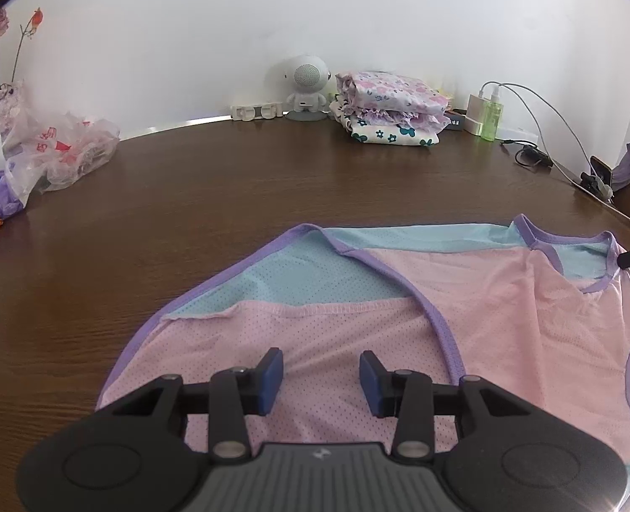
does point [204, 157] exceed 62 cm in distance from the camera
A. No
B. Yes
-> A.
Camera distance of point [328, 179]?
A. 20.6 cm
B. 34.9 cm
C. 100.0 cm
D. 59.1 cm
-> B.
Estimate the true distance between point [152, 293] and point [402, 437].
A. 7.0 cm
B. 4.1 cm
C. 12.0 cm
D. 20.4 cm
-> D.
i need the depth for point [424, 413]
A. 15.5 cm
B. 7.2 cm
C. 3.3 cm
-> B.
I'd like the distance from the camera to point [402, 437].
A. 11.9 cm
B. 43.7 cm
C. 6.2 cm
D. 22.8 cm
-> C.
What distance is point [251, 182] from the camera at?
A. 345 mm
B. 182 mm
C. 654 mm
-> A.
